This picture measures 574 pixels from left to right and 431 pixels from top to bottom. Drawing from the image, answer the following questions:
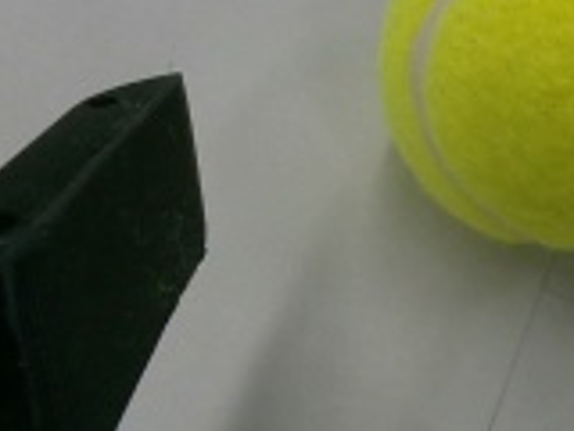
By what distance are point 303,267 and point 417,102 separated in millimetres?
46

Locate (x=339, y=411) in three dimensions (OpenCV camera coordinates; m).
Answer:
(0.010, 0.035, 0.142)

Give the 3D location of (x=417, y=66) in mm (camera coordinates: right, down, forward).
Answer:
(21, -24, 122)

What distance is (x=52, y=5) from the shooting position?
0.186 metres

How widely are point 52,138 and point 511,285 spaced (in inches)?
3.87

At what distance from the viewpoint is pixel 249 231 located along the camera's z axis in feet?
0.523

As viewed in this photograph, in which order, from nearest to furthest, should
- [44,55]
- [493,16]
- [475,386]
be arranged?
1. [493,16]
2. [475,386]
3. [44,55]

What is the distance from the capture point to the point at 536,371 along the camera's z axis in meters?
0.145

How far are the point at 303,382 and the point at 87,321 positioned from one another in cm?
7.1

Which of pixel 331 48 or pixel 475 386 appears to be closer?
pixel 475 386

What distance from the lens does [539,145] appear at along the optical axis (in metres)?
0.112

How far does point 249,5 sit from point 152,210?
0.108 m

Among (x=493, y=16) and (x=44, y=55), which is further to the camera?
(x=44, y=55)

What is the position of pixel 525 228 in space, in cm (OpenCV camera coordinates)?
(4.0, 0.2, 12.5)

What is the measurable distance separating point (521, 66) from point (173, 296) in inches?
2.27

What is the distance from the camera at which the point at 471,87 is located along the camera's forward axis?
0.374 ft

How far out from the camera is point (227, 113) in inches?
6.80

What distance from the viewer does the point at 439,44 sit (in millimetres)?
117

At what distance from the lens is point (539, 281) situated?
154mm

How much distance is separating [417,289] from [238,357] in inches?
1.43

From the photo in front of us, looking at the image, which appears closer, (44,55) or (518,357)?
(518,357)

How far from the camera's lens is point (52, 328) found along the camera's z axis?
7.4 centimetres

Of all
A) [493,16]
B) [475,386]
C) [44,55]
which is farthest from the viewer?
[44,55]
